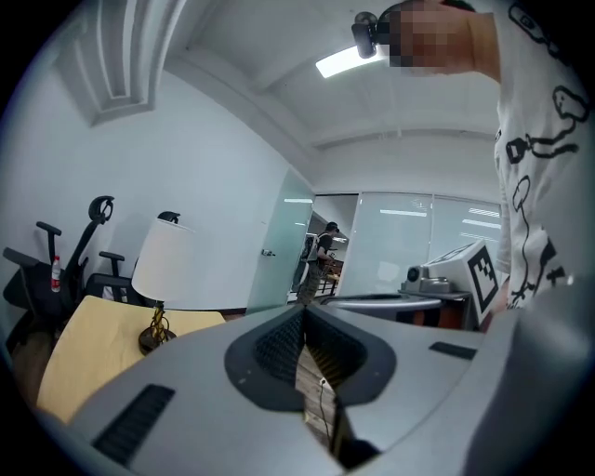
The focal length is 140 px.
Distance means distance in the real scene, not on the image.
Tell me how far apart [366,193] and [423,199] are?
0.83 m

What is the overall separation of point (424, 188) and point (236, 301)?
3.05 metres

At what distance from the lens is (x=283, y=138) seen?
203.3 cm

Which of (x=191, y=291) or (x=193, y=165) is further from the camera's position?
(x=191, y=291)

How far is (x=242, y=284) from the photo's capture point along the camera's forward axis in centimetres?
174.5

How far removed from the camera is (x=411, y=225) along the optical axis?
1571 mm

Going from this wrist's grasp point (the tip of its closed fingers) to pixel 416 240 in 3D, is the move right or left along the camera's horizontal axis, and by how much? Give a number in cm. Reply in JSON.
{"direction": "right", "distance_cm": 150.0}

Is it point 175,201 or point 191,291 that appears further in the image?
point 191,291

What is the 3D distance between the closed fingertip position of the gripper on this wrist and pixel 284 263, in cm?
222.6

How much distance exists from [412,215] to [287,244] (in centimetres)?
189.2

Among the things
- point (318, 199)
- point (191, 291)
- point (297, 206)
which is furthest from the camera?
point (318, 199)

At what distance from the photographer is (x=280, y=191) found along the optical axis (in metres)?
2.02

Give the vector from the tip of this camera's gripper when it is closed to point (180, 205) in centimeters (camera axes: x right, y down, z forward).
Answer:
(-114.7, -35.8, 99.0)

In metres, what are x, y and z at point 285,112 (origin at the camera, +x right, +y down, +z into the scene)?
(-0.227, -2.111, 1.910)

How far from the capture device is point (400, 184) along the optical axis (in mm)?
1758

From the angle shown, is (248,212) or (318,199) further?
(318,199)

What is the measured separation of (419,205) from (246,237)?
2348 mm

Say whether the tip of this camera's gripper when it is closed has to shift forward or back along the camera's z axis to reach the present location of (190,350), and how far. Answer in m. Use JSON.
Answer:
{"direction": "back", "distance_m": 0.063}

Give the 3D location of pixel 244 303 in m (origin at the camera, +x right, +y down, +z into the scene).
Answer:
(-0.767, 0.935, 1.805)

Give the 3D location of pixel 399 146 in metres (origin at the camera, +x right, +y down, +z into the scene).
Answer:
(1.688, -1.542, 1.829)

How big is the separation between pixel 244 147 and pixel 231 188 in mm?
547

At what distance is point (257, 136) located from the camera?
158.0 centimetres

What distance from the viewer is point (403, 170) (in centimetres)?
174.8

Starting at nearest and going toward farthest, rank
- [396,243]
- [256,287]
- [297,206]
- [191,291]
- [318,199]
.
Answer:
[191,291] → [396,243] → [256,287] → [297,206] → [318,199]

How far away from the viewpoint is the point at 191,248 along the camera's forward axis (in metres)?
0.31

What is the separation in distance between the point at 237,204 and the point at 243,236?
1.294 feet

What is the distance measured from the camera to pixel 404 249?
1565mm
